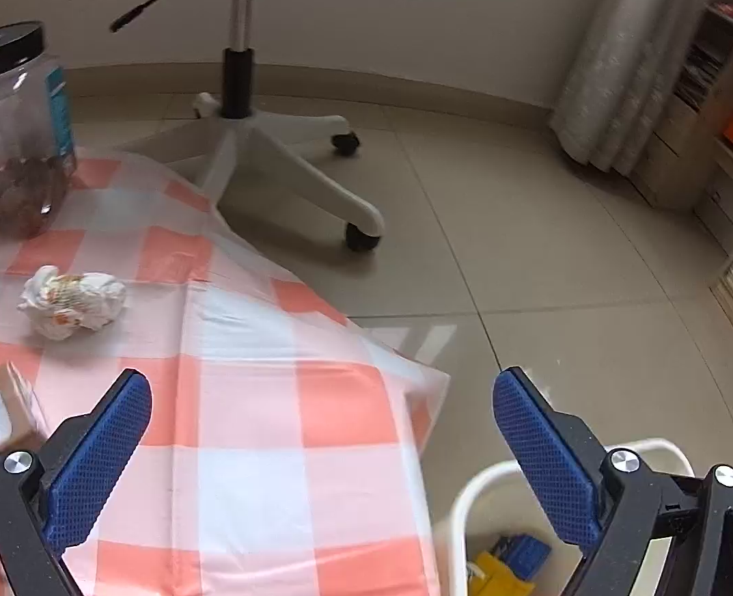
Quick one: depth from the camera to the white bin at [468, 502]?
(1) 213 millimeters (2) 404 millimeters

1

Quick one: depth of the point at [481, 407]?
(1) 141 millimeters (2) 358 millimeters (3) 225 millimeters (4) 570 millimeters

4

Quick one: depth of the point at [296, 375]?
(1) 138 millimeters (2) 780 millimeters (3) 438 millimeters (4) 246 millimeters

4

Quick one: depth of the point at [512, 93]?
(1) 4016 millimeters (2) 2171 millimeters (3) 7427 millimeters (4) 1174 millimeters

4

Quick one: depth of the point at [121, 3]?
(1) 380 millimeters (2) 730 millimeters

2

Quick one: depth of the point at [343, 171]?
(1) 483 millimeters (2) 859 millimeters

2

